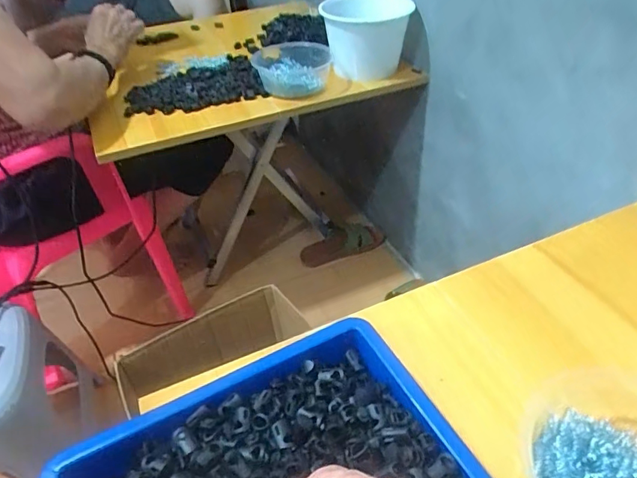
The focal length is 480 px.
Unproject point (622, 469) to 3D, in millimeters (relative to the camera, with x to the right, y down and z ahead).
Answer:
(207, 157, 324)

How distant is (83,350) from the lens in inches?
44.71

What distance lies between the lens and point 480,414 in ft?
1.285

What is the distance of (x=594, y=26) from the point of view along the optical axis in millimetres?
561

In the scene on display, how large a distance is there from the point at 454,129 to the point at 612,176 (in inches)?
12.38

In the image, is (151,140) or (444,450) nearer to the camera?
(444,450)

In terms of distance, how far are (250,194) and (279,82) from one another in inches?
12.29

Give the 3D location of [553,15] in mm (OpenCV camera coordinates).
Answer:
(299, -284, 605)

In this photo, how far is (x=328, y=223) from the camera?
1.235m

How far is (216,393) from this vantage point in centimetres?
33.5

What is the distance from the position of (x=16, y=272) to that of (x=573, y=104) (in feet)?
3.114

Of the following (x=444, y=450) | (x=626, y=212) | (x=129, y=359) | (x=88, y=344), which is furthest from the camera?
(x=88, y=344)

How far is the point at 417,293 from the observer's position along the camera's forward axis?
0.481 m

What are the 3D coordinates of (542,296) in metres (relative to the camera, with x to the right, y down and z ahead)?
(0.223, 0.058, 0.473)

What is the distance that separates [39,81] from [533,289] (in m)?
0.659

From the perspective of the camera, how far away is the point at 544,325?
0.454 metres

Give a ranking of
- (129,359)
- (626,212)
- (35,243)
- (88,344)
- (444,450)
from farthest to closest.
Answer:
(88,344) → (35,243) → (129,359) → (626,212) → (444,450)

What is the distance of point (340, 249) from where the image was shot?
49.32 inches

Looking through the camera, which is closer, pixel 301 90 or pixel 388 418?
pixel 388 418

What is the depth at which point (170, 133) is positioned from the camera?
0.740 m

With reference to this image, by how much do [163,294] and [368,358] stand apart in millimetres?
885

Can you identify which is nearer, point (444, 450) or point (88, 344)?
point (444, 450)

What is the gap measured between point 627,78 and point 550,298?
28.8cm
